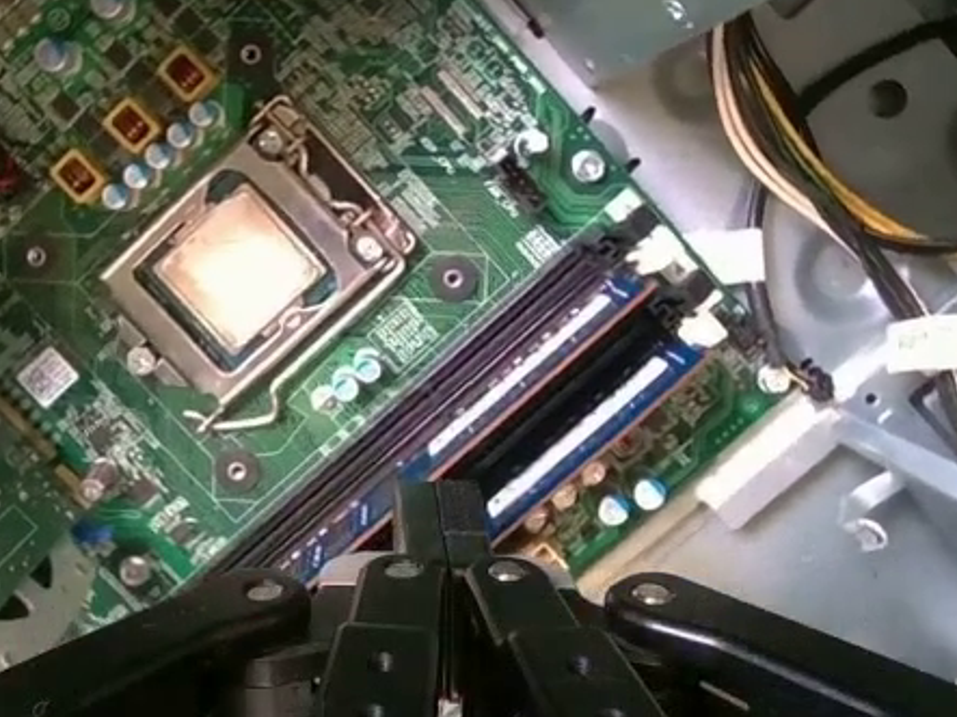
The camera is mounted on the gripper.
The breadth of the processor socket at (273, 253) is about 68 millimetres.
